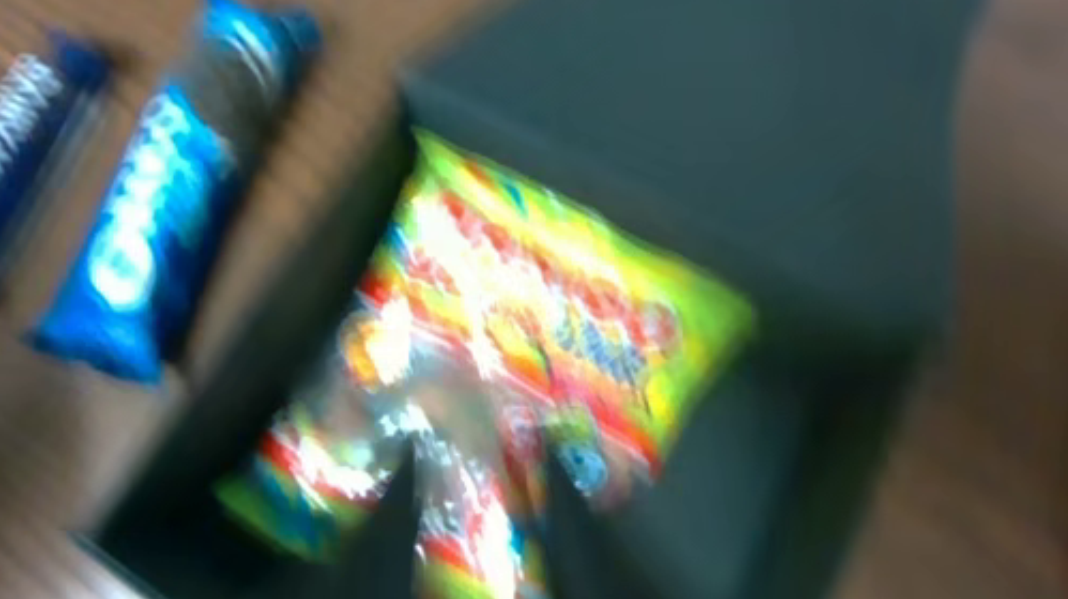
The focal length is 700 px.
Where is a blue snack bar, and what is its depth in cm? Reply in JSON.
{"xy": [118, 319], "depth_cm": 27.4}
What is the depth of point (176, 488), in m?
0.235
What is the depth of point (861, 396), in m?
0.238
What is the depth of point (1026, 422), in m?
0.274
